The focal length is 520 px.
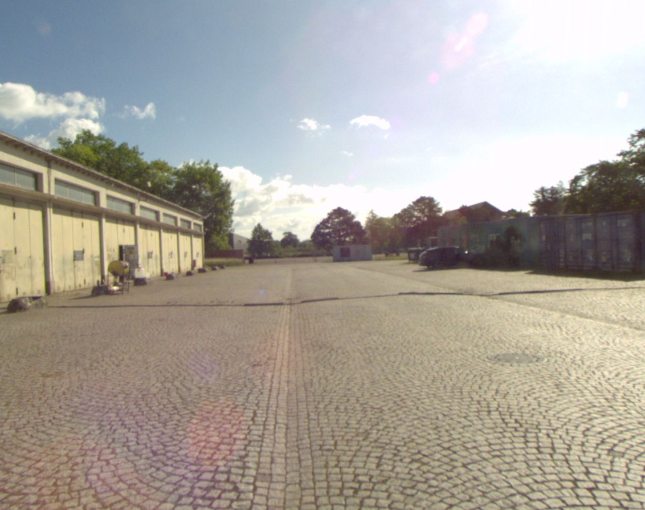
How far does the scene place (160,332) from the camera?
35.2 ft

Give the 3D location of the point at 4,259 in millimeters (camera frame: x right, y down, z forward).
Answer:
(-10788, 169, 16789)

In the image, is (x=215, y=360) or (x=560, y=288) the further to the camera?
(x=560, y=288)

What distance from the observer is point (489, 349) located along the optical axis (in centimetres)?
813

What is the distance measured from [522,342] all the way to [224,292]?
15028mm

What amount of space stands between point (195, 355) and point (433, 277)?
2044 cm

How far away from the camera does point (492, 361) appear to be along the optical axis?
291 inches

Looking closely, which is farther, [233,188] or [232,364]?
[233,188]

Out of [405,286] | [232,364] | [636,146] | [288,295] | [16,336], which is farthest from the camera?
[636,146]

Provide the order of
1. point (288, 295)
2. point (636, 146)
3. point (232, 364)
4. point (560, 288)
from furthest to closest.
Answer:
point (636, 146), point (288, 295), point (560, 288), point (232, 364)

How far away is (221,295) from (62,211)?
789 cm

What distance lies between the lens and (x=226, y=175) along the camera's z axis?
64461 millimetres

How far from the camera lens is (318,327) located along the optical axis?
1117cm

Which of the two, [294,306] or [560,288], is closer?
[294,306]

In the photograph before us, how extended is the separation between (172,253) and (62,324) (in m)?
29.4

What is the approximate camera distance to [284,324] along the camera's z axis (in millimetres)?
12356

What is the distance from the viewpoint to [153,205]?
35294mm

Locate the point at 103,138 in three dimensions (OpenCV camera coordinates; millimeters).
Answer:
(-28535, -14981, 65288)

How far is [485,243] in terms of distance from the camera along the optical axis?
3690 centimetres

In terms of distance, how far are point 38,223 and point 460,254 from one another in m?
24.9

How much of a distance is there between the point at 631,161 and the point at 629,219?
39305 millimetres

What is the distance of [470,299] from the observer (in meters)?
16.1

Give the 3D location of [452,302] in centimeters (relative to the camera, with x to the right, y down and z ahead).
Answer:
(361, 136, 1505)
